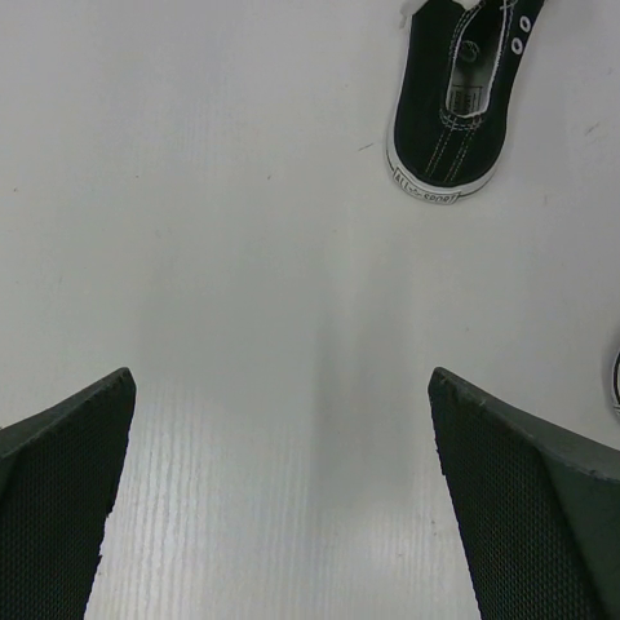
**Should the black canvas sneaker @ (466,44) be slid right or left to be centred horizontally, assuming the camera doesn't move?**
left

**In the direction the gripper is pointing, would moving 40 centimeters leave the fingertips short of the black canvas sneaker @ (466,44)? (yes/no)**
no

